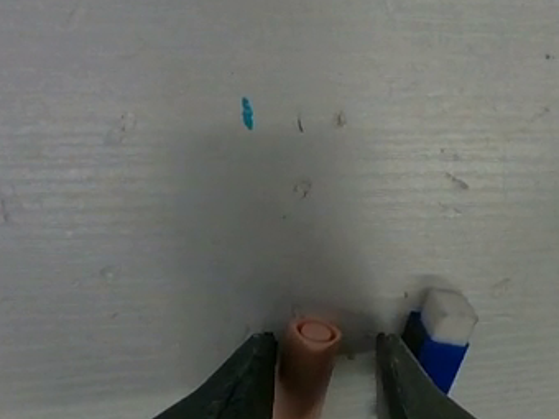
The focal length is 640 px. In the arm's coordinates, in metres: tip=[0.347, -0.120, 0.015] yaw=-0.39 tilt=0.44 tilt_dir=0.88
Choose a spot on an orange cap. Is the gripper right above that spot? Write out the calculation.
Orange cap: pixel (304, 359)
Spot straight below the gripper: (333, 339)
Error right in the picture ≈ -0.007 m
Error up in the picture ≈ -0.002 m
Picture right, in the arm's axes = (cos(yaw), sin(yaw)) = (cos(-0.39), sin(-0.39)) = (0.925, -0.380)
Picture up, in the arm's axes = (-sin(yaw), cos(yaw)) = (0.380, 0.925)
Move = error right × picture right + error up × picture up = -0.007 × (0.925, -0.380) + (-0.002) × (0.380, 0.925) = (-0.007, 0.001) m
New position = tip + move = (0.347, -0.120) + (-0.007, 0.001) = (0.340, -0.119) m
Distance to move = √((-0.007)² + 0.001²) = 0.007 m
Lined up (within 0.02 m)? 0.007 < 0.02, so yes
